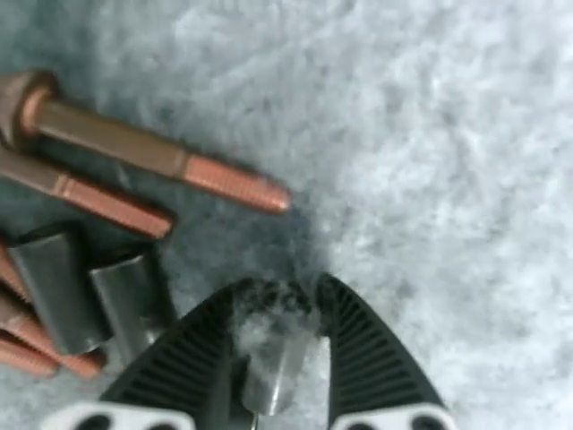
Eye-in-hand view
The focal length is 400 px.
Input: Calculate the distance from the grey sleeve at 270,365 to pixel 110,168. [centimetres] Roughly is fine.
Output: Straight-line distance, the grey sleeve at 270,365 to pixel 110,168: 7 cm.
Input: How far off is the grey sleeve at 270,365 from whoever took this picture? [centimetres] Roughly is fine.
Output: Along the camera's viewing axis, the grey sleeve at 270,365 is 11 cm out.
Input: What's the as-the-crow-flies distance from pixel 365,96 to pixel 400,223? [centimetres] Roughly is fine.
Output: Pixel 400,223 lies at a distance from pixel 365,96 of about 3 cm.
Input: Compute the depth of pixel 365,96 in camera coordinates. [centimetres] Roughly is fine.
Output: The camera sees pixel 365,96 at a depth of 10 cm.
